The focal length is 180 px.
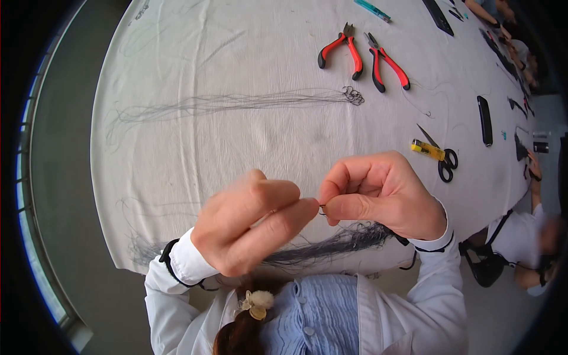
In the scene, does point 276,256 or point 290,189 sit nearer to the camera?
point 290,189

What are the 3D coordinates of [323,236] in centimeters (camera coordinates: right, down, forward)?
(4.2, 8.8, 26.8)

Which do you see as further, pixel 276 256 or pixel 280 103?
pixel 276 256

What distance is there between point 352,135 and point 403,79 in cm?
15.0

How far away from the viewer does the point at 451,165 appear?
0.26 m

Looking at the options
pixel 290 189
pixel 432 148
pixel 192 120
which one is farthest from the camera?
pixel 432 148

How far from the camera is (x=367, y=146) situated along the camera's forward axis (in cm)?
25.3

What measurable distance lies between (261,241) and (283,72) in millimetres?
236

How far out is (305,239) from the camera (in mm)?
264

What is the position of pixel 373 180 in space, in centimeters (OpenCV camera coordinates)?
(6.0, 0.1, 13.1)

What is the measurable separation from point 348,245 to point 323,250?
0.132ft

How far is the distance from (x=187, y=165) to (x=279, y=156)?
142 mm

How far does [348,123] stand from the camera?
0.25 metres

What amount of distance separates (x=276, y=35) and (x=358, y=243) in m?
0.36

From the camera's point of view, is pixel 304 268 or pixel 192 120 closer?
pixel 192 120

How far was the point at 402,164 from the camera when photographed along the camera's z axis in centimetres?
11.9

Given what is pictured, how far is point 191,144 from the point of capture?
0.23m

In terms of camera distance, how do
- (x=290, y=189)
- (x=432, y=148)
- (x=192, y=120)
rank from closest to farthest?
(x=290, y=189)
(x=192, y=120)
(x=432, y=148)

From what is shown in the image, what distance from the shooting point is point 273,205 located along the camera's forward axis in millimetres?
87

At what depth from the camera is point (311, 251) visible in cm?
26.6

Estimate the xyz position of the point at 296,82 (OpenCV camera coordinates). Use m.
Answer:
(0.001, -0.140, 0.236)

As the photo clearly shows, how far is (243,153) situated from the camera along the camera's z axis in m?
0.24

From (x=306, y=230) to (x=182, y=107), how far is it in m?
0.27
